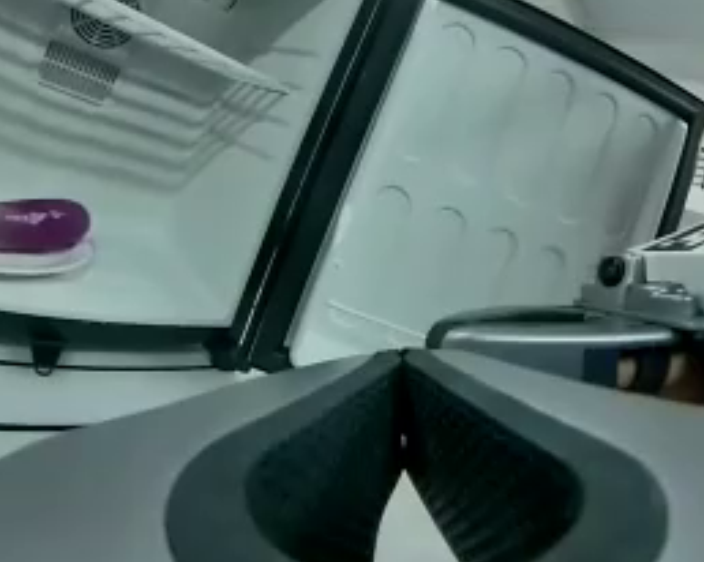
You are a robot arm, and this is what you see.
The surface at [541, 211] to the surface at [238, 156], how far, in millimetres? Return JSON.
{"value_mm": 335}

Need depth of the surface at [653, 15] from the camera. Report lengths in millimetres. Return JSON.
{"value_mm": 2045}

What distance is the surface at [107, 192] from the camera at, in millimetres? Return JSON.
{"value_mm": 487}

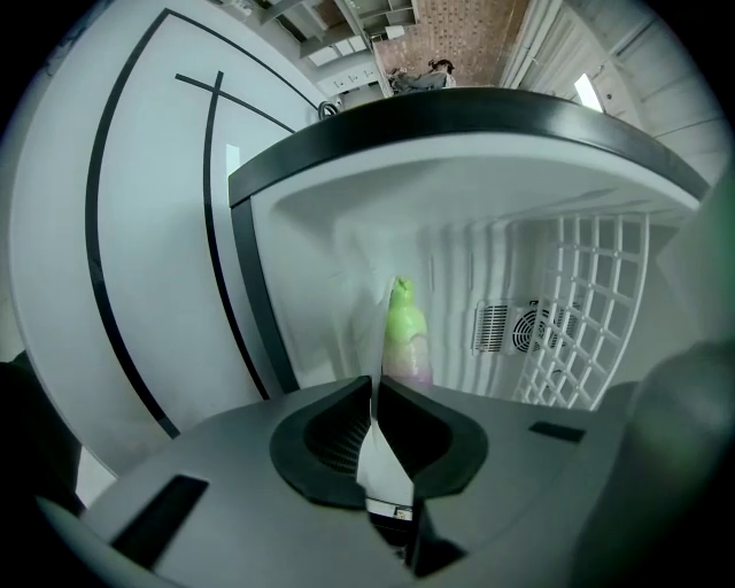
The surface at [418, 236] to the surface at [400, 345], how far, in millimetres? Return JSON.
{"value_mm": 181}

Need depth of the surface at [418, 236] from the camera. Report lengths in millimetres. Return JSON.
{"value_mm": 242}

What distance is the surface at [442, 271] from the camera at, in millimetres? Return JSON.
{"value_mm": 249}

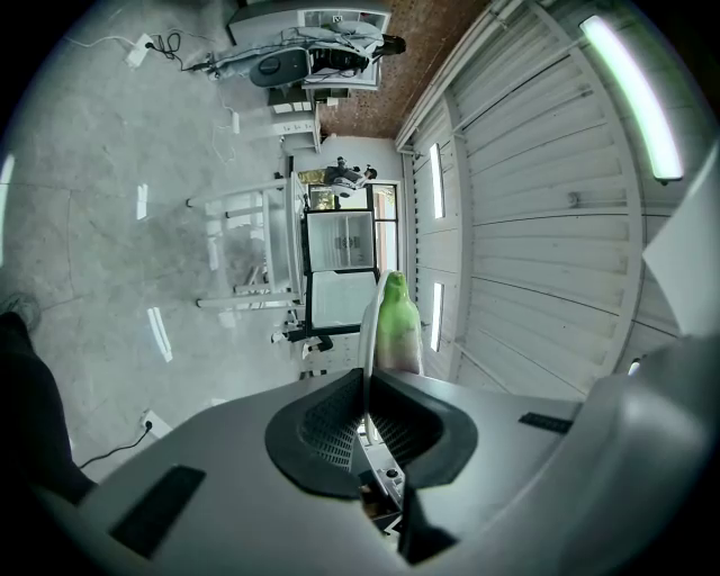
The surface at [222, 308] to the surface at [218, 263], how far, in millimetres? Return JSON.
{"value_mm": 370}

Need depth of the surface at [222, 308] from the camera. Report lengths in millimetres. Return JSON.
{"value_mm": 1158}

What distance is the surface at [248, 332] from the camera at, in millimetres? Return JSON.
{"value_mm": 1512}

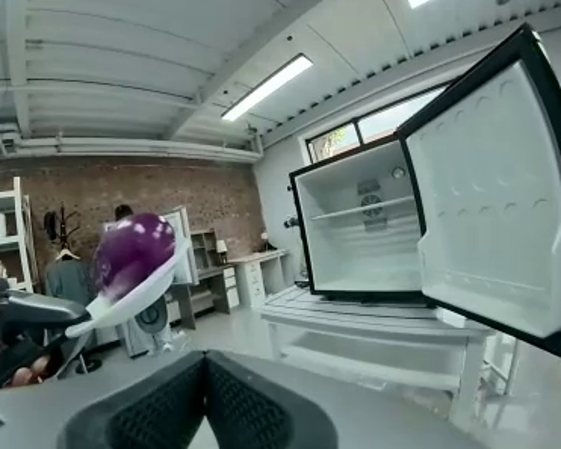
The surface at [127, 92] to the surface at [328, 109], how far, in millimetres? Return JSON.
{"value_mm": 2769}

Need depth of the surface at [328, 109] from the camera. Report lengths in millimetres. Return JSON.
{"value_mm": 3412}

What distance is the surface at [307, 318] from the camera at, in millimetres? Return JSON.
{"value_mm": 702}

